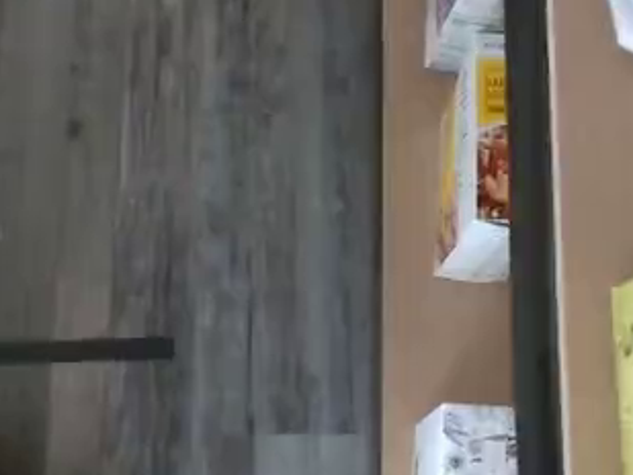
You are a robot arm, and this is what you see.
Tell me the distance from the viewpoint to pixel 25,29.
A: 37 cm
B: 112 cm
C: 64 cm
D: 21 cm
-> B
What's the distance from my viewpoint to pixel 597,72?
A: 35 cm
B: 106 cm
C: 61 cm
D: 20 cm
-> A
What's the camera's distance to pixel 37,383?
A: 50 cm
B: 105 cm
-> B
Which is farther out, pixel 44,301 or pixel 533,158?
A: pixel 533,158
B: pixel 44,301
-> B
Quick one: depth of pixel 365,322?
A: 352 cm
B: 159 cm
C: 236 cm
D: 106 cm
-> D
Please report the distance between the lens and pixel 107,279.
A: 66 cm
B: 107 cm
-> B
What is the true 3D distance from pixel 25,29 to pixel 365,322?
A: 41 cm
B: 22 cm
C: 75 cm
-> A
